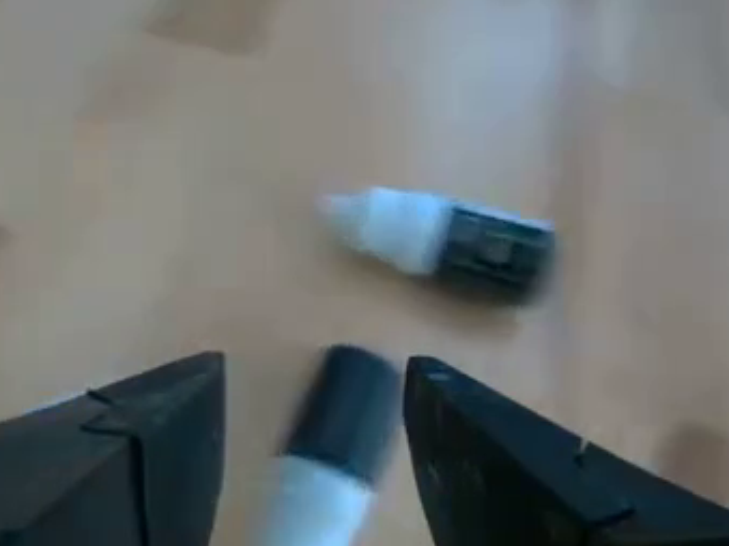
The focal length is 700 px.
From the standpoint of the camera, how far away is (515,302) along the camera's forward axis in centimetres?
15.3

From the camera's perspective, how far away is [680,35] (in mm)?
208

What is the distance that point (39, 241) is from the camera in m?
0.145

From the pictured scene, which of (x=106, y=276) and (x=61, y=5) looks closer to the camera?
(x=106, y=276)

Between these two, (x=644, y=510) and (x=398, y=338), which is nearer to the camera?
(x=644, y=510)

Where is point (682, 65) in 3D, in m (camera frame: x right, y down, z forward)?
(0.084, -0.056, 0.201)

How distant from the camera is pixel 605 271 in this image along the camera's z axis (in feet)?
0.534

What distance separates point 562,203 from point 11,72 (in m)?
0.140

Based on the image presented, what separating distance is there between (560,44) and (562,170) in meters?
0.045

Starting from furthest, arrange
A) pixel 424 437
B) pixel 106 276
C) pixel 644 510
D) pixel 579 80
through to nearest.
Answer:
pixel 579 80 → pixel 106 276 → pixel 424 437 → pixel 644 510

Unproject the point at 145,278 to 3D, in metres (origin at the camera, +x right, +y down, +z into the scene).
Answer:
(-0.047, 0.001, 0.144)

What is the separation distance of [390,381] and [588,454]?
57mm

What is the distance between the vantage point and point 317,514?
0.373 ft

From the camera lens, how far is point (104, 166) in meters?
0.157

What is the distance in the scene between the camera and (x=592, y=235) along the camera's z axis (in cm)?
16.7

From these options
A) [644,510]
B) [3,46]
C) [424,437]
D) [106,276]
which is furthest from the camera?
[3,46]

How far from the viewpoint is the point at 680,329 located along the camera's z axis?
0.158 meters

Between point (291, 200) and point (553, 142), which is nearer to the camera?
point (291, 200)

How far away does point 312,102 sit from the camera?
176 millimetres

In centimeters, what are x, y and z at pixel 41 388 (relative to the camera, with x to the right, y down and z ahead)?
(-6.3, 2.3, 13.0)

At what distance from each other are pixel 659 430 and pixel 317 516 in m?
0.072

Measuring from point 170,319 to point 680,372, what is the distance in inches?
4.12

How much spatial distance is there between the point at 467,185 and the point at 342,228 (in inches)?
1.33
